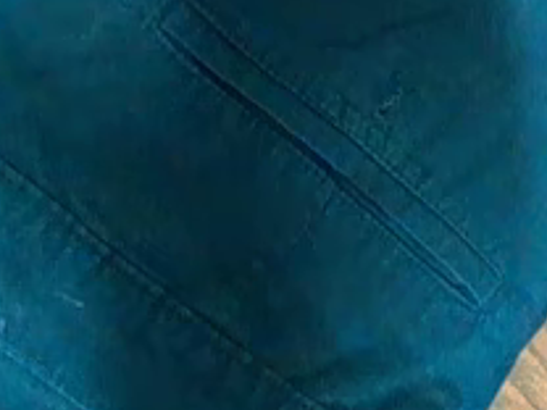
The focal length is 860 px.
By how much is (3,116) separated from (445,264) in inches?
5.43

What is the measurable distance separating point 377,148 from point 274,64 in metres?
0.04

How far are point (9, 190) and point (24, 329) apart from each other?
3.9 centimetres

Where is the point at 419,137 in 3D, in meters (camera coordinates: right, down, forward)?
(0.046, -0.021, 0.262)

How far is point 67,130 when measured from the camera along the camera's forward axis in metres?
0.23

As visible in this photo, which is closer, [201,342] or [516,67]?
[201,342]

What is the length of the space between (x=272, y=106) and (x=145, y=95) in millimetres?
36

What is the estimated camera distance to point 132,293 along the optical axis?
0.24 meters

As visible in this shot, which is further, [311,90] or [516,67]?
[516,67]

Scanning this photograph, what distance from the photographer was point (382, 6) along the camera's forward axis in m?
0.26

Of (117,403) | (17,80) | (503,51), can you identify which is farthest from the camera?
(503,51)

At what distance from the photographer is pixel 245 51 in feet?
0.80

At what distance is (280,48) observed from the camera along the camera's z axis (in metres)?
0.25

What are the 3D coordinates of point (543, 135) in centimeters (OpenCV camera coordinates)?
(9.0, -2.3, 27.8)

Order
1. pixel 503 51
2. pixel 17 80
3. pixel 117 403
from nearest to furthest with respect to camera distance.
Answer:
pixel 17 80 → pixel 117 403 → pixel 503 51

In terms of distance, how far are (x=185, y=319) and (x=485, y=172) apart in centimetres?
10.5

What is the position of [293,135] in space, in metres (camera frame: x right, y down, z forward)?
(0.006, -0.020, 0.249)

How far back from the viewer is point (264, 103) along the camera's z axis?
0.24 m

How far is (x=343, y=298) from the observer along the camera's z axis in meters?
0.26

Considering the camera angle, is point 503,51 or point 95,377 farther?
point 503,51

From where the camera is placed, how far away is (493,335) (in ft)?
0.93

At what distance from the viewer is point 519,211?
277 mm
